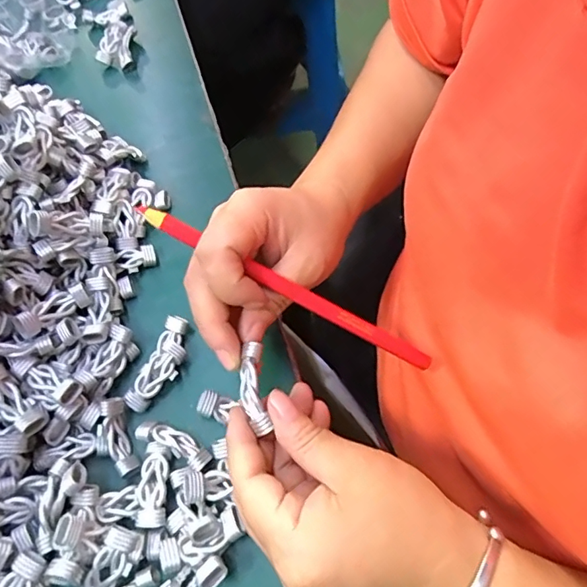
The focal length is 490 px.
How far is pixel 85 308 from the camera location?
310 millimetres

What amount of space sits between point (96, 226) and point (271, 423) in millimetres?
180

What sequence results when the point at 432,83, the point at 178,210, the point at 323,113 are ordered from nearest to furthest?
the point at 432,83 < the point at 178,210 < the point at 323,113

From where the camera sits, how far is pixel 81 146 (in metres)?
0.34

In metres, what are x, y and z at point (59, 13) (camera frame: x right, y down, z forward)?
(-0.225, -0.269, 0.462)

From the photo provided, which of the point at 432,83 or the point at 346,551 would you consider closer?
the point at 346,551

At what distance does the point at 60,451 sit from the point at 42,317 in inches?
3.13

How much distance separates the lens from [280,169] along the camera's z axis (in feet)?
3.67

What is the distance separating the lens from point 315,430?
0.760 ft

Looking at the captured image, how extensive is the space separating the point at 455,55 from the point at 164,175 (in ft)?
0.72

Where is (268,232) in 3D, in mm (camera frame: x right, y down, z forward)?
(-13, -31, 252)

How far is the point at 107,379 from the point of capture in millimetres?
298

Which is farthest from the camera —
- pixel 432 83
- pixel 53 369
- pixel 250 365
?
pixel 432 83

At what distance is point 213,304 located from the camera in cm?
24.5

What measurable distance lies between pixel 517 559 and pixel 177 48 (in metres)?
0.45

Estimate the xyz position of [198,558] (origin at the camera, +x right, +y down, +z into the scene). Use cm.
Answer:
(-4.8, 13.3, 25.0)

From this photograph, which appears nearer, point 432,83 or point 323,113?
point 432,83

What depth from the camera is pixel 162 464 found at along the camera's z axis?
27.6 cm

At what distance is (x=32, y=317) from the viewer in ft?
0.96

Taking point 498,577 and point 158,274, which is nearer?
point 498,577

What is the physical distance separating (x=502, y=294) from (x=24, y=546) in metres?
0.27

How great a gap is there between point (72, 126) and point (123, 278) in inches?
4.94

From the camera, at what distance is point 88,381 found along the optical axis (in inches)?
11.39
